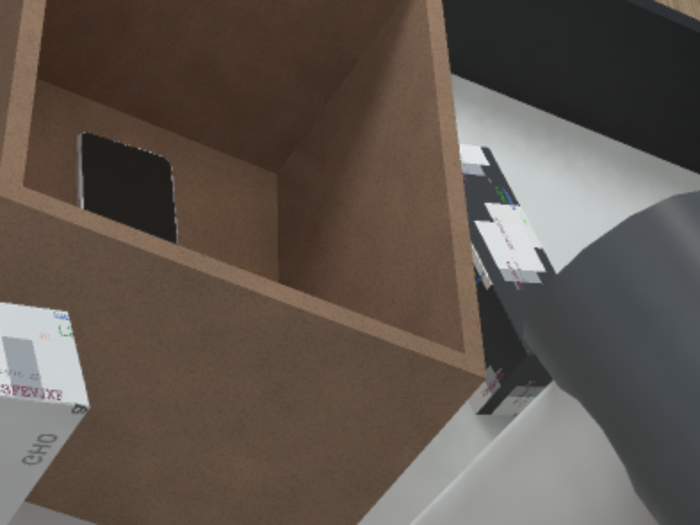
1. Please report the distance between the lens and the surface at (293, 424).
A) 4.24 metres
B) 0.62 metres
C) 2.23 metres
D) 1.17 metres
D
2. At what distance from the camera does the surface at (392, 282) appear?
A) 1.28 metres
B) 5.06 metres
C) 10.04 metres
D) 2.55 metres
A
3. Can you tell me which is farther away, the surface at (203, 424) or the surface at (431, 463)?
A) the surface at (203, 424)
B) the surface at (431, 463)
B
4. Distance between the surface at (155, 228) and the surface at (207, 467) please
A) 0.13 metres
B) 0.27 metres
B
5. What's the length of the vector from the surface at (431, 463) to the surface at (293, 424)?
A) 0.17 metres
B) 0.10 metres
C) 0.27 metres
C
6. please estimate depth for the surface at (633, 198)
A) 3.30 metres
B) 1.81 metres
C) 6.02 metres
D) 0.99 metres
B
